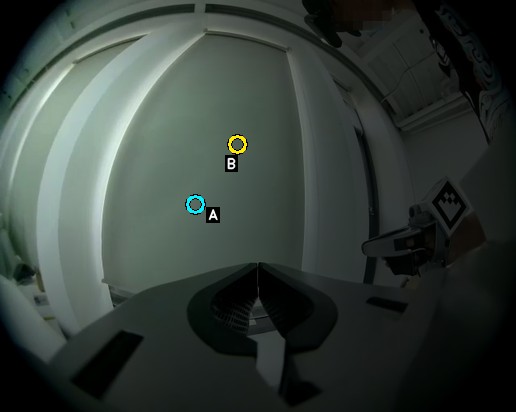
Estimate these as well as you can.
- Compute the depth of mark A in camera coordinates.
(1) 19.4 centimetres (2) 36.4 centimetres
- 2
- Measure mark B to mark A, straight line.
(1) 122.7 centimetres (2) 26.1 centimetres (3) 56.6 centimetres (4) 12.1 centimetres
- 2
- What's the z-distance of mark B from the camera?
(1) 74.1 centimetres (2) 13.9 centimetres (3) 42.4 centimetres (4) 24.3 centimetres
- 3
